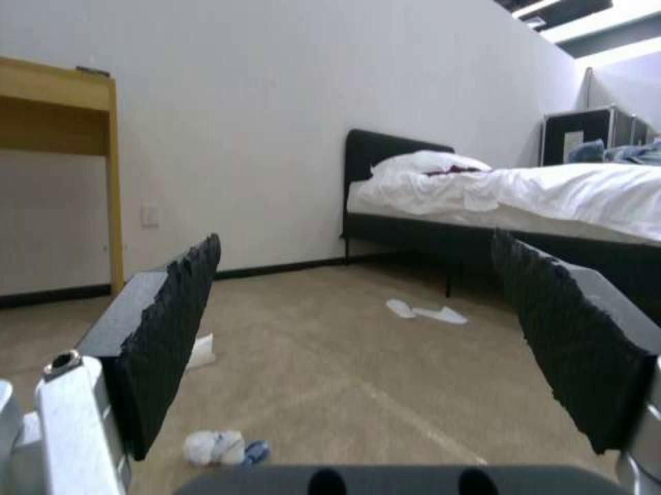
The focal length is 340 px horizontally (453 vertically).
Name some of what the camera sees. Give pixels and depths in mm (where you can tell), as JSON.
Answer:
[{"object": "white tissue pack", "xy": [200, 351]}, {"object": "crumpled white-and-blue tissue", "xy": [217, 445], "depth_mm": 747}]

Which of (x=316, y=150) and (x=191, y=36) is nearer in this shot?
(x=191, y=36)

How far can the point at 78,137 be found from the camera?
166.1cm

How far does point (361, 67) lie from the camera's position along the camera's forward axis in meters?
2.756

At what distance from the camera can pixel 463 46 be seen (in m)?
3.468

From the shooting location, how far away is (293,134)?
2.471 m

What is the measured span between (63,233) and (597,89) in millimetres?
6743

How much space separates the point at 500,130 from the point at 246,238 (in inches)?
127.43

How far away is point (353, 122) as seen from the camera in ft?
9.064

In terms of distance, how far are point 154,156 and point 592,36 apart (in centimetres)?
703.9

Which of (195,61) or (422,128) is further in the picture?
(422,128)

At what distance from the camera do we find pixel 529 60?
4.237 metres

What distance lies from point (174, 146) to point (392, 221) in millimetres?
1449

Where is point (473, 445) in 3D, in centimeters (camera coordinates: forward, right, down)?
(83.1, 35.5, 36.9)

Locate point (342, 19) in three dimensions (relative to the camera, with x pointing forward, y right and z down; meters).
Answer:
(2.625, 0.095, -1.341)

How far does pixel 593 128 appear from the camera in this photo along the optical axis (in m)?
4.080

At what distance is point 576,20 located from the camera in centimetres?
584.7

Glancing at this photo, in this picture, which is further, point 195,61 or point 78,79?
point 195,61
